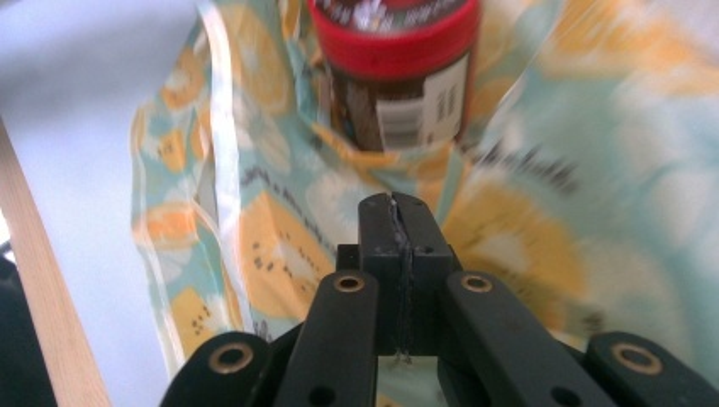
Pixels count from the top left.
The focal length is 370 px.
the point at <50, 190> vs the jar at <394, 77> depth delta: 8.0 centimetres
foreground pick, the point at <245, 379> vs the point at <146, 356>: the point at <245, 379>
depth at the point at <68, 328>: 17.0 centimetres
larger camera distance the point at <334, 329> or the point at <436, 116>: the point at <436, 116>
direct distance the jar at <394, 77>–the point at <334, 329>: 9.8 centimetres
